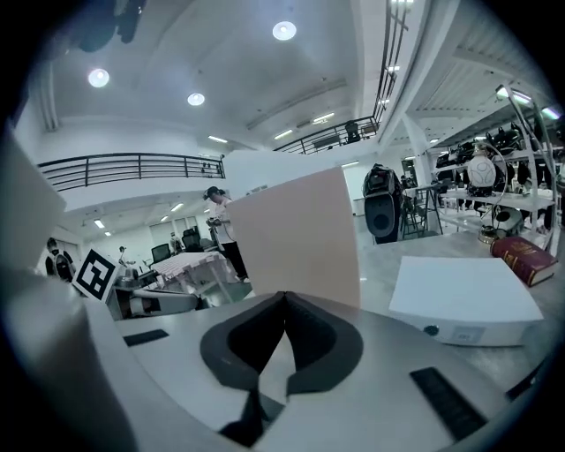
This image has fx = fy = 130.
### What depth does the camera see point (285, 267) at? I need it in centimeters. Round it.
24 centimetres or so.

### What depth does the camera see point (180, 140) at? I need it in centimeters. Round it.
359 centimetres or so.

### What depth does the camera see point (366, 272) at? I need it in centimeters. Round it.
43 centimetres or so.

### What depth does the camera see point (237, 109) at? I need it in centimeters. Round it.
467 centimetres or so.

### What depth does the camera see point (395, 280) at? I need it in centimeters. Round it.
33 centimetres or so.

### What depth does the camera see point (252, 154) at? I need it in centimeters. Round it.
406 centimetres or so.

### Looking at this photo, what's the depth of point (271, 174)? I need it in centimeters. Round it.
395 centimetres or so.

